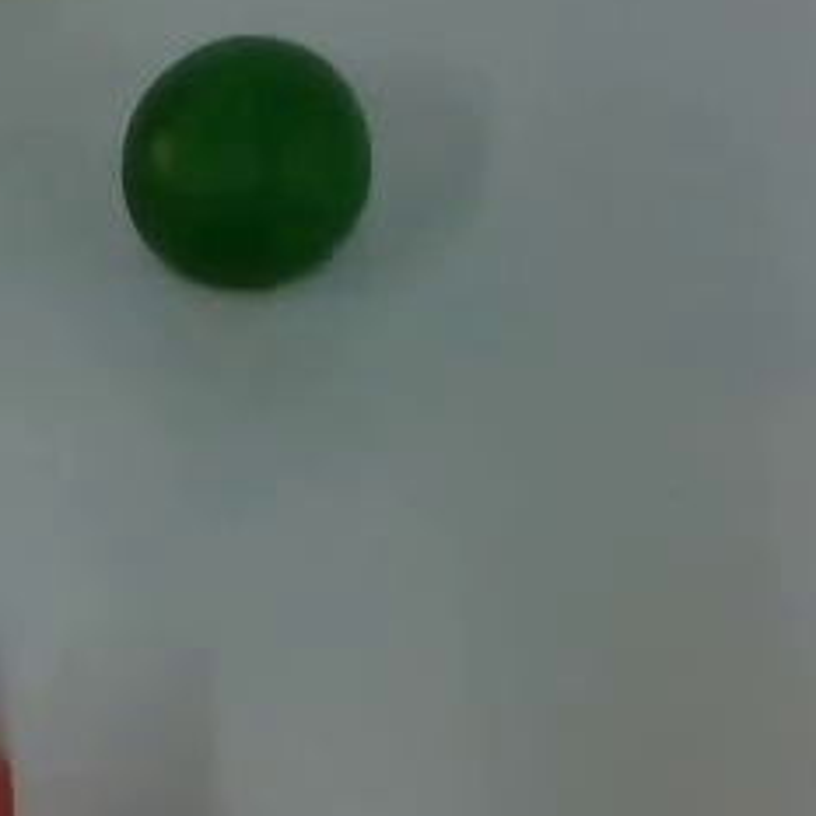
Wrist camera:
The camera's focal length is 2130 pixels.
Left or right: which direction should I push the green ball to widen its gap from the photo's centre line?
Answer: left
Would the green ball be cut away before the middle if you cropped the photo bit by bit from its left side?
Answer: yes
